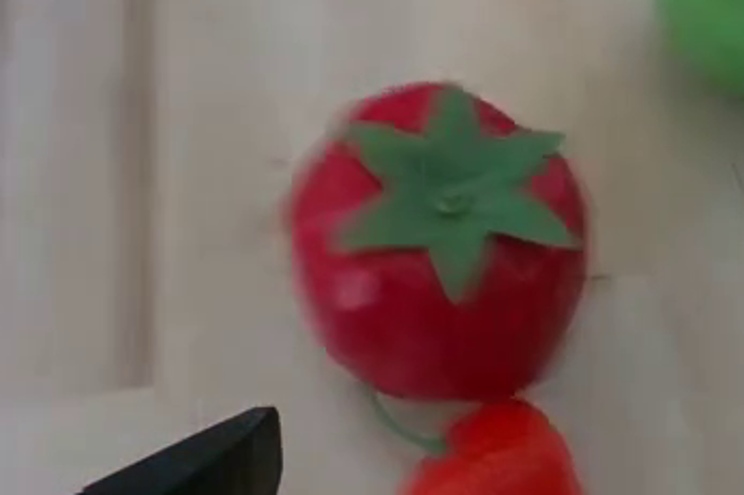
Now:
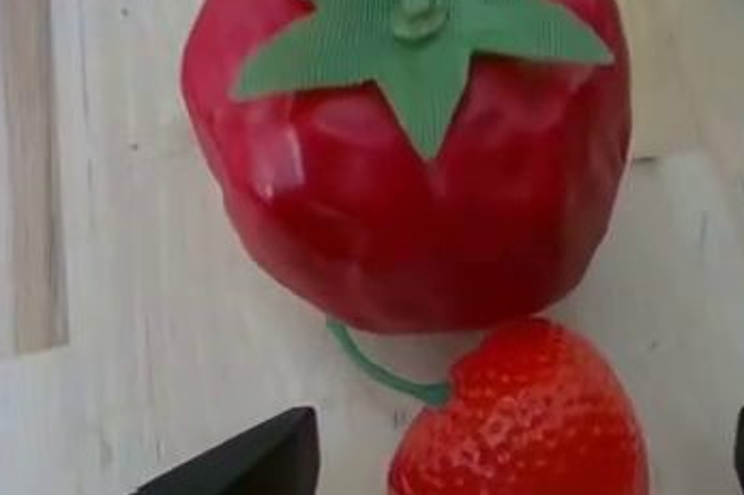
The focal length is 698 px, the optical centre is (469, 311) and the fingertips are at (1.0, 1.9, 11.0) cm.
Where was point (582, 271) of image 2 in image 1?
[549, 365]
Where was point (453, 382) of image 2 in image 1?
[451, 439]
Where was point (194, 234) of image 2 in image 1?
[254, 306]
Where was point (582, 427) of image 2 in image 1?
[538, 481]
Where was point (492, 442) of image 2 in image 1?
[474, 486]
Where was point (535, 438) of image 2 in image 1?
[505, 485]
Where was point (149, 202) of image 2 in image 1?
[223, 278]
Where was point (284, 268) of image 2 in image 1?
[342, 352]
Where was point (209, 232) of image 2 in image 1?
[265, 305]
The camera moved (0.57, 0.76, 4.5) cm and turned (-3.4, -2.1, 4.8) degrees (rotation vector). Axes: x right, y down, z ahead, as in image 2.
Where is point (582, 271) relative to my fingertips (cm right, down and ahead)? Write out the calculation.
In image 1: (549, 365)
Lens distortion: small
Corrected for the turn = (549, 365) rotated by (3.4, 2.1, -4.8) degrees = (577, 316)
Disparity in y = 316 − 271 = 45 px
Pixels from centre = 316 − 311 = 5 px
Depth = (focal length × move down − pixels from centre × move ahead) ÷ disparity = (698 × 0.76 − 5 × 4.5) ÷ 45 = (530.48 − 22.5) ÷ 45 = 507.98 ÷ 45 = 11.3 cm
Right of the camera = (x − centre x) × depth ÷ focal length = (582 − 469) × 11.3 ÷ 698 = 1.8 cm
Down from the camera = (y − centre y) × depth ÷ focal length = (271 − 311) × 11.3 ÷ 698 = -0.6 cm
From the fingertips = (right, down, depth) − fingertips = (1.8, -0.6, 11.3) − (1.0, 1.9, 11.0) = (0.8, -2.5, 0.3) cm
If I closed now, would that point be between the fingertips? no
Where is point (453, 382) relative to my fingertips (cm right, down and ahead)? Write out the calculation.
In image 1: (451, 439)
Lens distortion: small
Corrected for the turn = (451, 439) rotated by (3.4, 2.1, -4.8) degrees = (486, 397)
Disparity in x = 486 − 453 = 33 px
Pixels from centre = 486 − 469 = 17 px
Depth = (focal length × move right − pixels from centre × move ahead) ÷ disparity = (698 × 0.57 − 17 × 4.5) ÷ 33 = (397.86 − 76.5) ÷ 33 = 321.36 ÷ 33 = 9.7 cm
Right of the camera = (x − centre x) × depth ÷ focal length = (453 − 469) × 9.7 ÷ 698 = -0.2 cm
Down from the camera = (y − centre y) × depth ÷ focal length = (382 − 311) × 9.7 ÷ 698 = 1.0 cm
From the fingertips = (right, down, depth) − fingertips = (-0.2, 1.0, 9.7) − (1.0, 1.9, 11.0) = (-1.2, -0.9, -1.3) cm
If I closed now, would that point be between the fingertips? maybe
